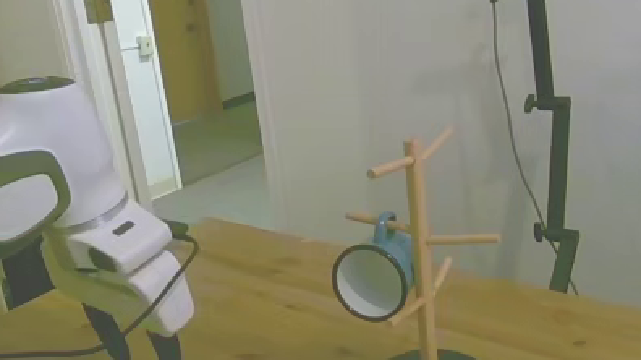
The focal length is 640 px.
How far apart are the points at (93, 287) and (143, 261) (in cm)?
11.2
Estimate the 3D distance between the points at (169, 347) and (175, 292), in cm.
9.2
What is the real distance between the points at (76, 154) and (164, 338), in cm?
21.4
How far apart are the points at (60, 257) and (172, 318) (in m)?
0.124
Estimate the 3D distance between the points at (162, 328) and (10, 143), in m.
0.221
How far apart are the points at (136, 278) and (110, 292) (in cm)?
7.6
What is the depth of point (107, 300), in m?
0.658
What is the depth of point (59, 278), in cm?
70.8
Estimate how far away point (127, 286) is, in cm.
62.3
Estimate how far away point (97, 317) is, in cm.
70.9
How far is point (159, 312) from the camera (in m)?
0.596
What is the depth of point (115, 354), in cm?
73.1
